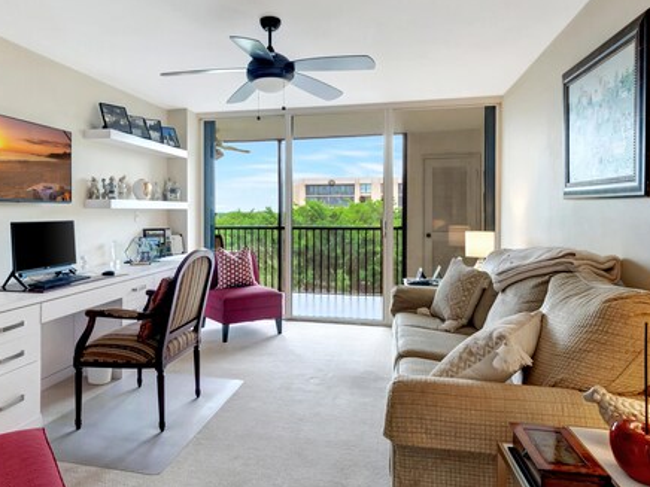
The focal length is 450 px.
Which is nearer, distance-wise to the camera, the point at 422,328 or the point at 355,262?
the point at 422,328

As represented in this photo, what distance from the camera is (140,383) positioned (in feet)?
10.6

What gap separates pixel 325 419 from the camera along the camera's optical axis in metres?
2.79

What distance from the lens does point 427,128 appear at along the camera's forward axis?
4924mm

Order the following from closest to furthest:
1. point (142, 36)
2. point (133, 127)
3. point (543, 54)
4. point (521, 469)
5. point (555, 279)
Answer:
point (521, 469) → point (555, 279) → point (142, 36) → point (543, 54) → point (133, 127)

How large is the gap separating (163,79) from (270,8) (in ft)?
5.67

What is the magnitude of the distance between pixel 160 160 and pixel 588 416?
14.5 feet

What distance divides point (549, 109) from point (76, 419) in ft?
11.7

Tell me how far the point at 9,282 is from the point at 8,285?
0.32 feet

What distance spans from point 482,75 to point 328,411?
116 inches

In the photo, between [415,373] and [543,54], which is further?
[543,54]

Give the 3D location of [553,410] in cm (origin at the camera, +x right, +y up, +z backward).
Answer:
(72, -53, -155)

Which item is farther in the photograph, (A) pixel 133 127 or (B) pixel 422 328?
(A) pixel 133 127

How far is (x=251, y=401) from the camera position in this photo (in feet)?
9.84

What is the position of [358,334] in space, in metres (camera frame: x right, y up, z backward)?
(0.33, -0.91, -4.71)

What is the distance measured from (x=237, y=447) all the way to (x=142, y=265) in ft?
6.93

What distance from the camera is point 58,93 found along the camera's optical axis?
3230mm

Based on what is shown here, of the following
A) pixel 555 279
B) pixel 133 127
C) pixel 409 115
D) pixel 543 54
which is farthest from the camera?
pixel 409 115

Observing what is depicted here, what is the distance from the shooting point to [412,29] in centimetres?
280

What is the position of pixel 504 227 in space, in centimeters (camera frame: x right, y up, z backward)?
(173, 17, -456)

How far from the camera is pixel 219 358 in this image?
385cm

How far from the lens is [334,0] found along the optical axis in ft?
7.80

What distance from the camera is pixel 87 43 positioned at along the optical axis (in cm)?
287
